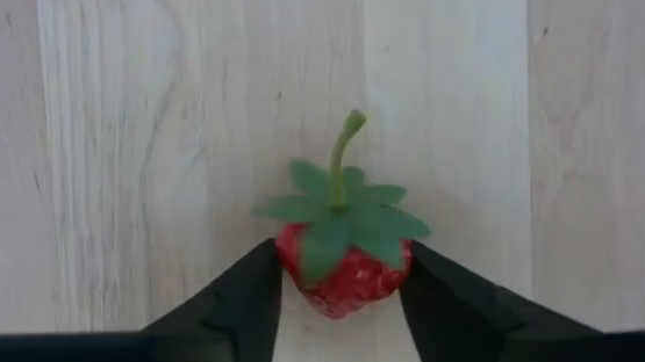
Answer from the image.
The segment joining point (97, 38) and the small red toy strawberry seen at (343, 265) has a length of 95 mm.
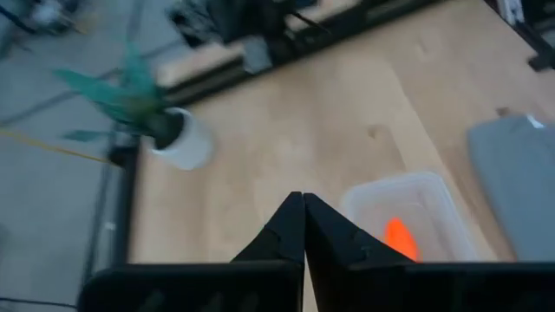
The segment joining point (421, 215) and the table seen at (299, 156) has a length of 203 mm.
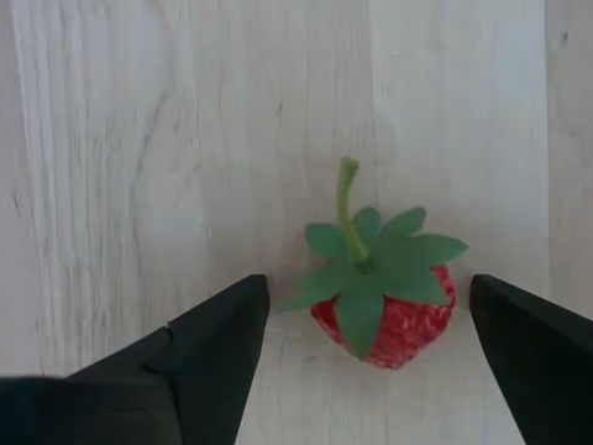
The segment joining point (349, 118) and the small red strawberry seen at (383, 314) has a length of 54 mm.
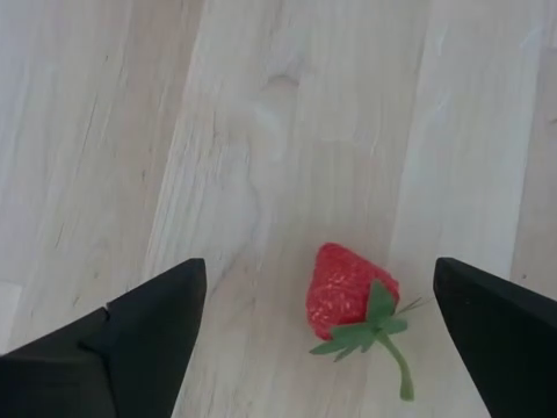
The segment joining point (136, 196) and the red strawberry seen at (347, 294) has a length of 94 mm.
